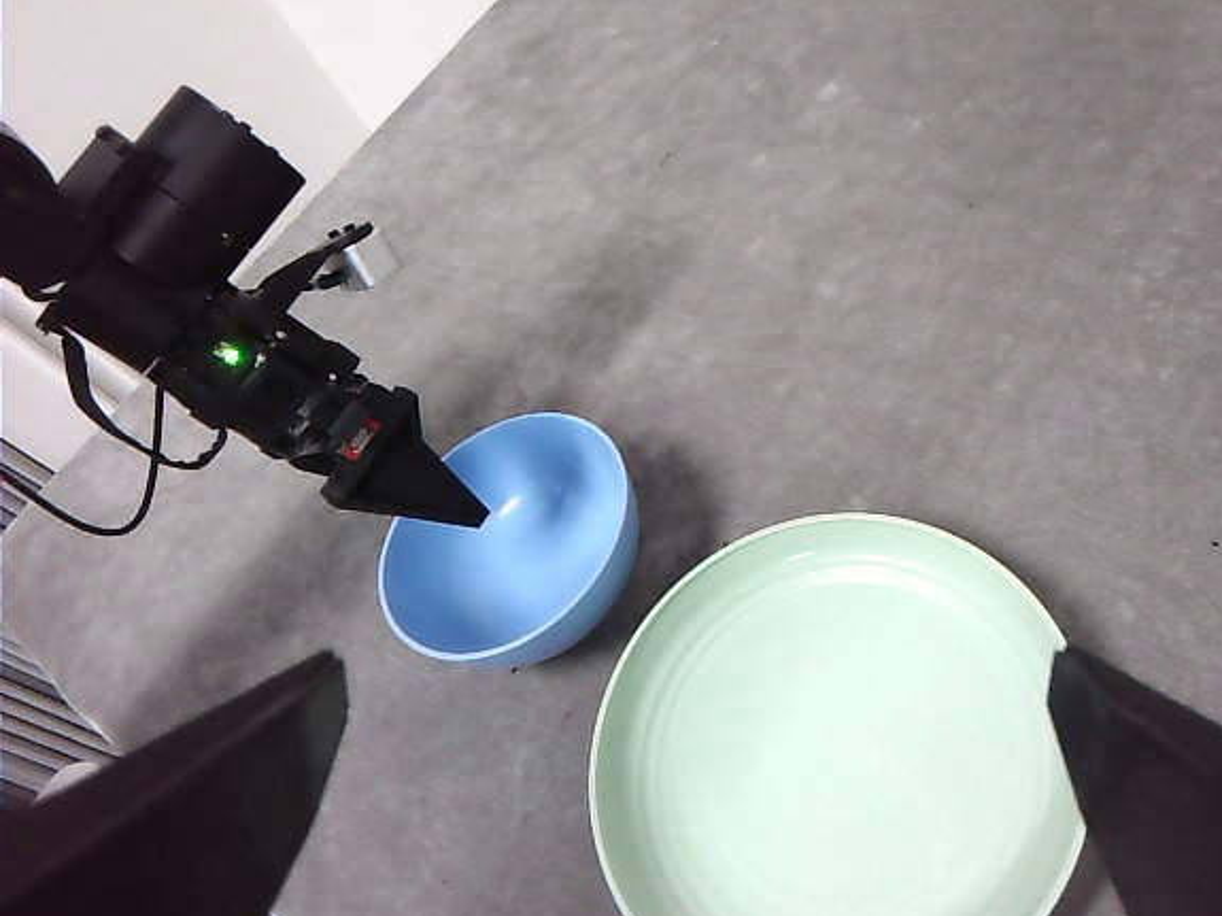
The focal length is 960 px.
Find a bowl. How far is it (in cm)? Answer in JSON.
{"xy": [521, 549], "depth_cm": 50.1}
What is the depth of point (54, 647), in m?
0.618
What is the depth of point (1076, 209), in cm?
50.7
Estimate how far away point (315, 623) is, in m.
0.544
